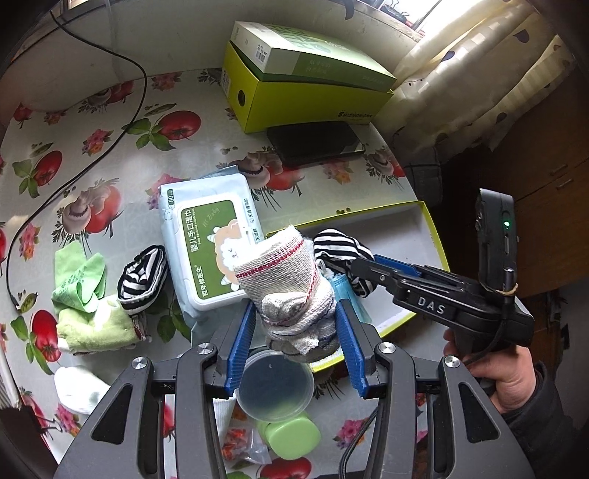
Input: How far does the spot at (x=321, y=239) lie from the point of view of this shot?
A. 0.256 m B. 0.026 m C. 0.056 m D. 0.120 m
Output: A.
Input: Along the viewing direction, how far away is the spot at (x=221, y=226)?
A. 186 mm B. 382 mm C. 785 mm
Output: A.
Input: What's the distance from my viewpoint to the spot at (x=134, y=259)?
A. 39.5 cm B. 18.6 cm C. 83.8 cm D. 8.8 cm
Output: B.
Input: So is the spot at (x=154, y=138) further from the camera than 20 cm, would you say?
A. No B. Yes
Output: B.
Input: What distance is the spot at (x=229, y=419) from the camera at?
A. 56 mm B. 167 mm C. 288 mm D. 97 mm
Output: B.
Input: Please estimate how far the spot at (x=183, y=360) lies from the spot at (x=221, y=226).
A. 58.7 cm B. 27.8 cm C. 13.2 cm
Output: C.
